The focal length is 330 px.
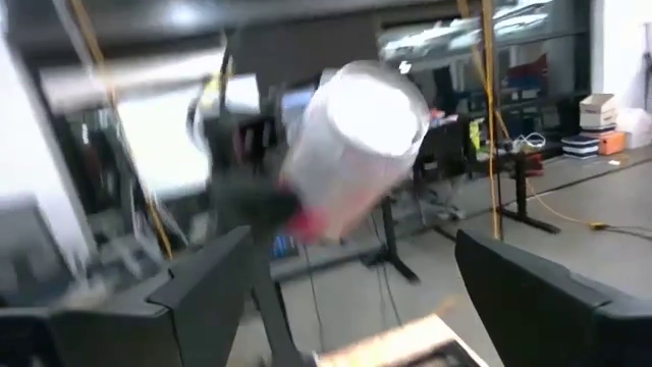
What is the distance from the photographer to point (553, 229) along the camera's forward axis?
281.9 centimetres

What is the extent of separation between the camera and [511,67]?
4.332 m

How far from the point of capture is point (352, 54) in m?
3.388

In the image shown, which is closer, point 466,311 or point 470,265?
point 470,265

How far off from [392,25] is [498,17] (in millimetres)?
1632

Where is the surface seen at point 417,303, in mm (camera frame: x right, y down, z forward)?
(579, 822, 2253)

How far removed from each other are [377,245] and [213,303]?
3.070 meters

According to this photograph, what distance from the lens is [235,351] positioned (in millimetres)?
2100

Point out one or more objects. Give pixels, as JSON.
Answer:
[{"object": "can", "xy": [356, 143]}]

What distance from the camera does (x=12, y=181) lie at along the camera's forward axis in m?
2.612

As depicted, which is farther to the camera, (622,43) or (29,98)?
(622,43)

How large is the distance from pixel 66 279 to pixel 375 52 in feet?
11.235

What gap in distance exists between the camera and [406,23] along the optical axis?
137.88 inches

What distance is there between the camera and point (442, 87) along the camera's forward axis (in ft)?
12.436

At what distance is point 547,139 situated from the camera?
469.7cm

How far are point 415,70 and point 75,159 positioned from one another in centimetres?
347.4

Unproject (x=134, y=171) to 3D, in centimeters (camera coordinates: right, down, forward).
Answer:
(-171.2, -9.7, 284.3)

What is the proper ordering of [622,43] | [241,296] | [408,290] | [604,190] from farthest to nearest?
[622,43], [604,190], [408,290], [241,296]
